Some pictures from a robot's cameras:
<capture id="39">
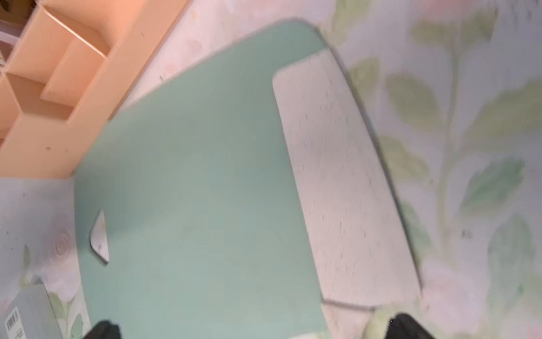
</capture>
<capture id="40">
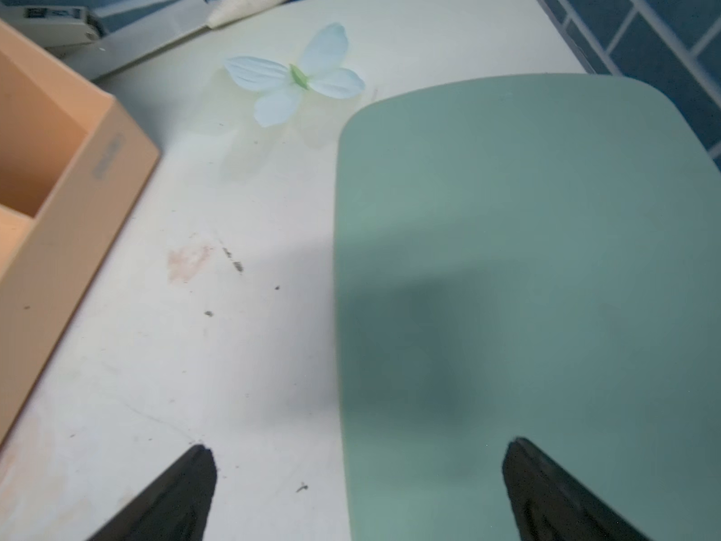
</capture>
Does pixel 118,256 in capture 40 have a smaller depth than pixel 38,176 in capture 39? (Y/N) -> Y.
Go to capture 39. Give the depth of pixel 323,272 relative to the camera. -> About 26 centimeters.
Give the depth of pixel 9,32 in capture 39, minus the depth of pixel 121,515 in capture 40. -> 26 centimeters.
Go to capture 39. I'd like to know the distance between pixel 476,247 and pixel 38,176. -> About 44 centimeters.
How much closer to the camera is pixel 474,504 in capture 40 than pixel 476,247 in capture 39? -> 8 centimeters.
